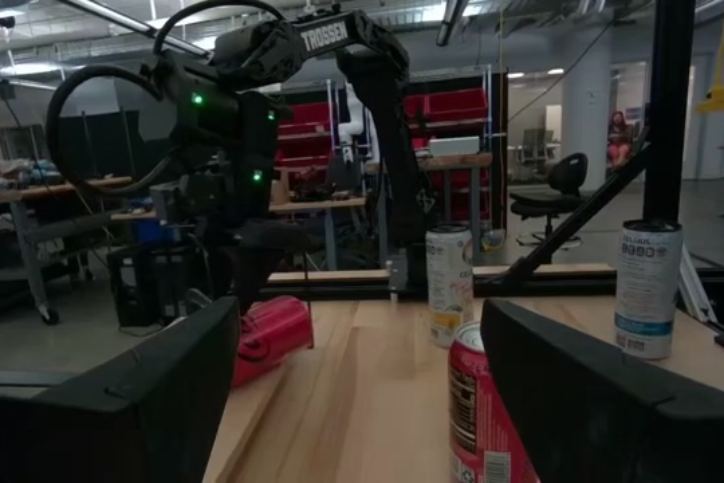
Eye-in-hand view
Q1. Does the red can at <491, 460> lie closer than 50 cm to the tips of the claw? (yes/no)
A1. yes

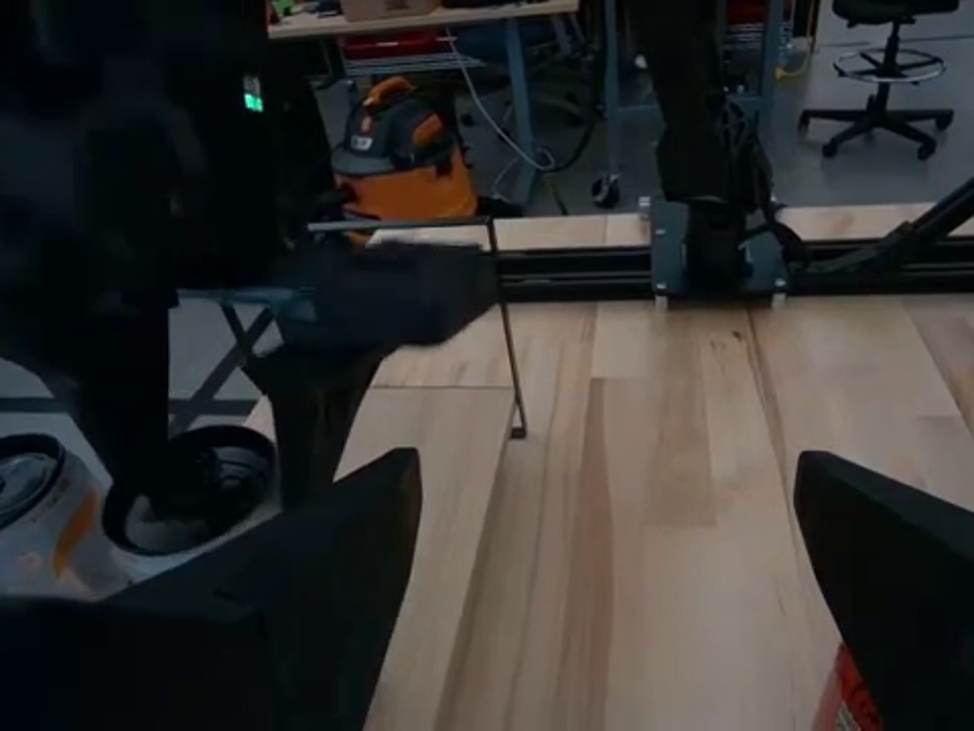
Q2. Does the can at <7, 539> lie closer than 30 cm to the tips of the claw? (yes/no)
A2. yes

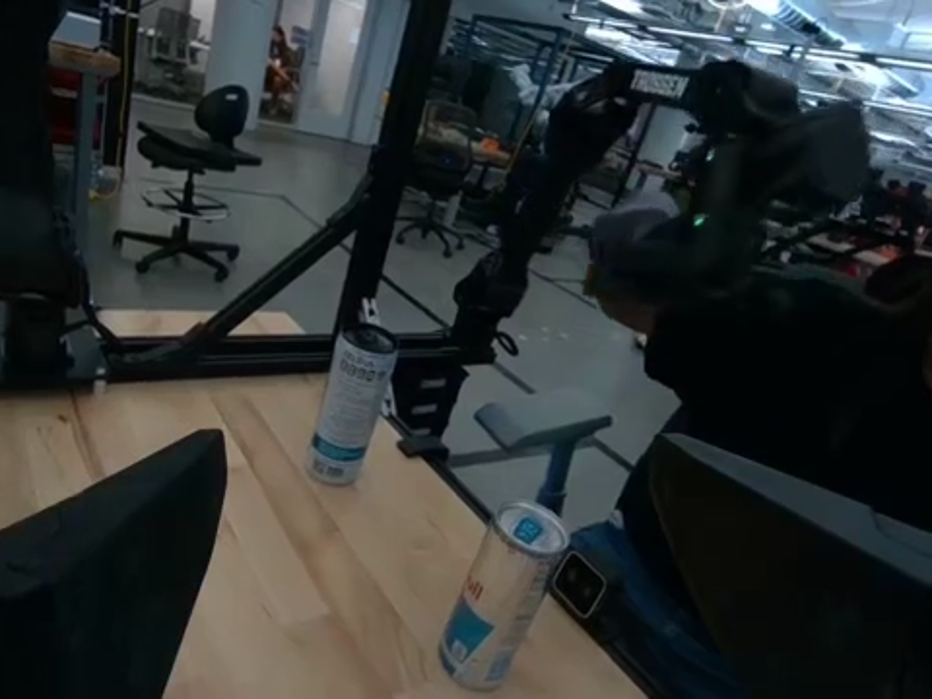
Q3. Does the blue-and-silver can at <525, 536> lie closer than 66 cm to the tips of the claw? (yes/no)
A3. yes

